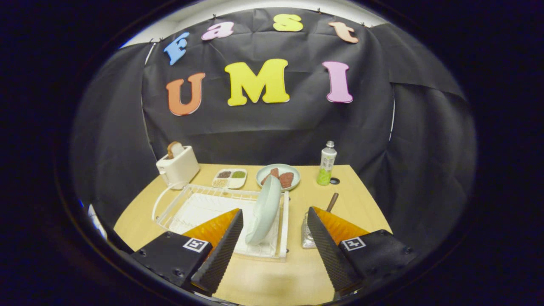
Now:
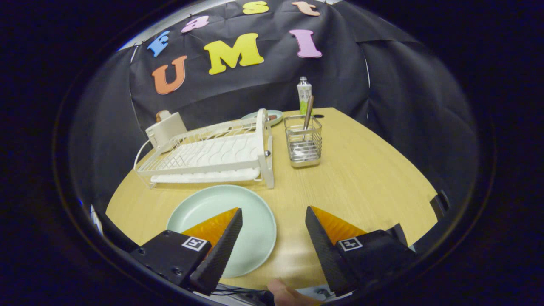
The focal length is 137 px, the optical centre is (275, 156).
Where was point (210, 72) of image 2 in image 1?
[228, 102]
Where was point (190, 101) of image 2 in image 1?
[205, 131]
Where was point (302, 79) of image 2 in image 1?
[329, 145]
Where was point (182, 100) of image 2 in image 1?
[196, 128]
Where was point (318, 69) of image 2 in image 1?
[344, 115]
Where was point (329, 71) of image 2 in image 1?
[354, 119]
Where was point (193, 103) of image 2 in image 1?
[208, 135]
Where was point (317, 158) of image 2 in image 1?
hidden
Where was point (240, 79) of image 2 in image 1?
[261, 118]
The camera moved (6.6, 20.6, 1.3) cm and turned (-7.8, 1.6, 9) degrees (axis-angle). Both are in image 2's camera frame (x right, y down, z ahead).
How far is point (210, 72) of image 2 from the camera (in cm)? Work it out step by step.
Match in image 1: (228, 102)
Lens distortion: too large to triangulate
Estimated depth ~ 58.9 cm
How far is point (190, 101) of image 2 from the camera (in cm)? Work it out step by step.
Match in image 1: (205, 131)
Lens distortion: too large to triangulate
Estimated depth ~ 67.8 cm
